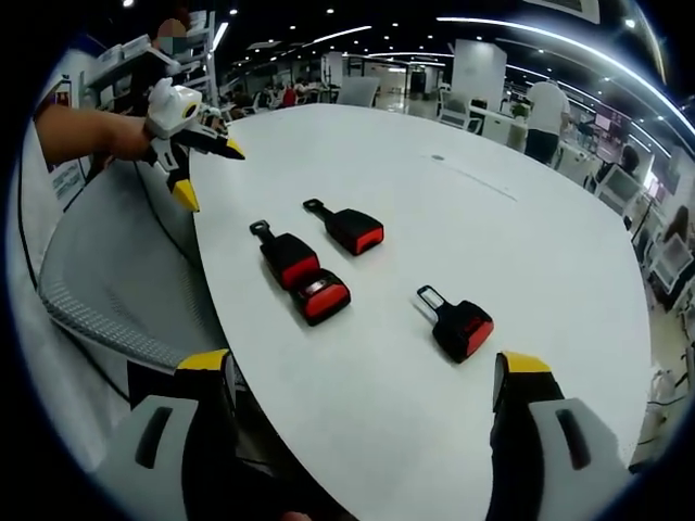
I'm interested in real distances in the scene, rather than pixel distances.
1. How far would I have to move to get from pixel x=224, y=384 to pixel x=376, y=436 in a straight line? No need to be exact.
Straight line: 14 centimeters.
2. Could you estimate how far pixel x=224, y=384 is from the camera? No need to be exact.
7 centimeters from the camera.
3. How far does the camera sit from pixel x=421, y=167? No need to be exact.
Somewhere near 57 centimeters.
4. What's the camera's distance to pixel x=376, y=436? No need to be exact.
14 centimeters from the camera.
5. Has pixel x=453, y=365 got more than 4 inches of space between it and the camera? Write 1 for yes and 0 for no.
1
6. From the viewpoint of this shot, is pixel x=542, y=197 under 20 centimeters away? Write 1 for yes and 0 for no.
0
